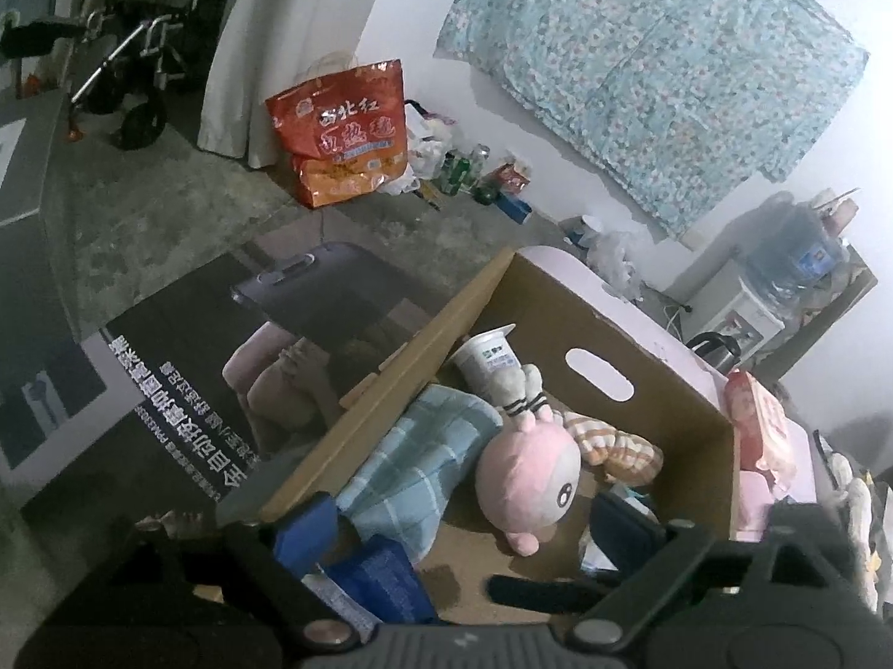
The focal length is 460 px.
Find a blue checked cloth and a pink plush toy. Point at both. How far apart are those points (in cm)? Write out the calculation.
Blue checked cloth: at (396, 497), depth: about 30.3 cm
Pink plush toy: at (528, 467), depth: about 30.8 cm
Gap in the image plane: about 9.2 cm
Depth gap = 30.8 - 30.3 = 0.5 cm
Total distance = sqrt(gap in the image plane^2 + depth gap^2) = sqrt(9.2^2 + 0.5^2) = 9.2 cm
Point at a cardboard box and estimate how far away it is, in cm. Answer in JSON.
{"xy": [665, 411], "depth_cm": 42.9}
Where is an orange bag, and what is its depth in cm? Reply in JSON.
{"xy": [341, 123], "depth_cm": 112.9}
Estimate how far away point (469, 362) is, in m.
0.402
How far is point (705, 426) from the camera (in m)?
0.414
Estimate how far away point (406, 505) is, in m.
0.303
